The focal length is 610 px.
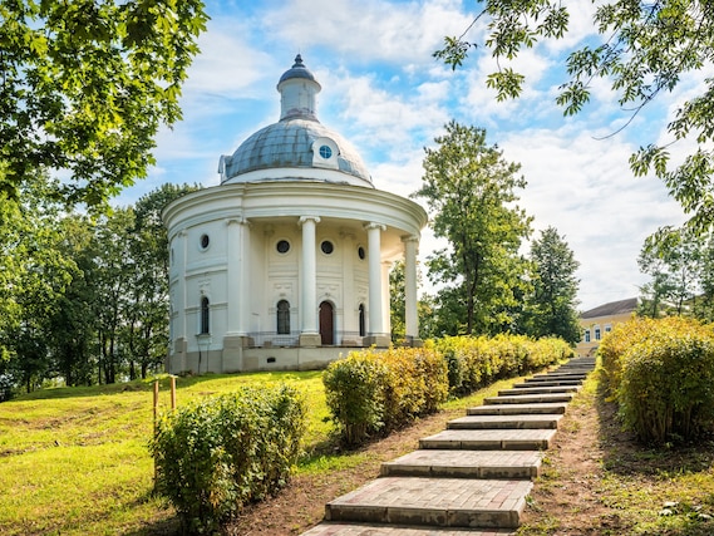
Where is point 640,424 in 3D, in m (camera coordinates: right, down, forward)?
(3.68, 2.04, 7.94)

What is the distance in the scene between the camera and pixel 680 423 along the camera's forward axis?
7.68 metres

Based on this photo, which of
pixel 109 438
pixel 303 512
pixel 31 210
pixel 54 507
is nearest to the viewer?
pixel 303 512

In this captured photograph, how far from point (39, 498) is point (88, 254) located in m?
35.5

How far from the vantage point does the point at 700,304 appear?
48.5m

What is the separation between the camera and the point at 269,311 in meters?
30.2

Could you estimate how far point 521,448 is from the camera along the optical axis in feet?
27.9

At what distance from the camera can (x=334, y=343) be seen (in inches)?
1200

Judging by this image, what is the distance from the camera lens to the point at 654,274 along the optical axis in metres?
52.9

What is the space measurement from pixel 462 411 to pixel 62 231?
765 inches

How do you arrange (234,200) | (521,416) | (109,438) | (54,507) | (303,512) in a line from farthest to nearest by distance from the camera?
(234,200) > (109,438) > (521,416) > (54,507) > (303,512)

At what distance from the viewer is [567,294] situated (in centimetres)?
5384

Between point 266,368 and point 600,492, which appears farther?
point 266,368

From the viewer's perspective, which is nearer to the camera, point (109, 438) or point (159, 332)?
point (109, 438)

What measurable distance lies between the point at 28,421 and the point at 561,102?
16.0m

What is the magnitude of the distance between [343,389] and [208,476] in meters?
3.93

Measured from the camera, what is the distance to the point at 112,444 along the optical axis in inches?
478

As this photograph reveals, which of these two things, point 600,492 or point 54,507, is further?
point 54,507

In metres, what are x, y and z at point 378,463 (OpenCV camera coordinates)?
(0.30, 2.77, 8.62)

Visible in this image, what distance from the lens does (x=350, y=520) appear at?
245 inches

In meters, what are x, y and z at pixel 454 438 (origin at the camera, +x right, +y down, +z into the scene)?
(1.46, 2.54, 9.08)

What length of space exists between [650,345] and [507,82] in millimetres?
3931

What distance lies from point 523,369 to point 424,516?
51.0 feet
